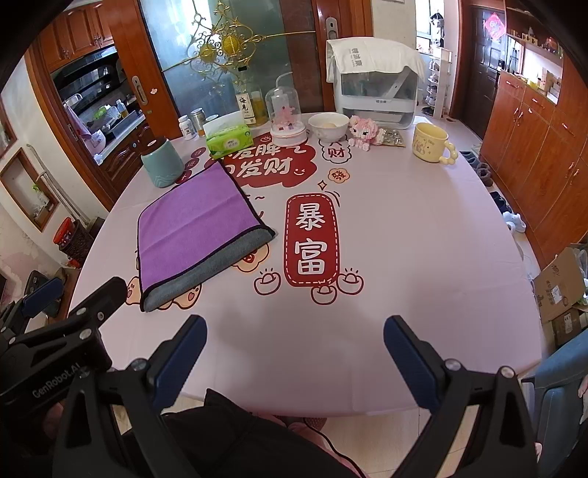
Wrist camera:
[INFO] the surface at <361, 301> vs the surface at <165, 107> closest: the surface at <361, 301>
[INFO] the surface at <370, 336> vs the surface at <295, 81> closest: the surface at <370, 336>
[INFO] the surface at <229, 95> vs the surface at <482, 251> closest: the surface at <482, 251>
[INFO] lens-to-surface at <134, 154> distance: 1343 mm
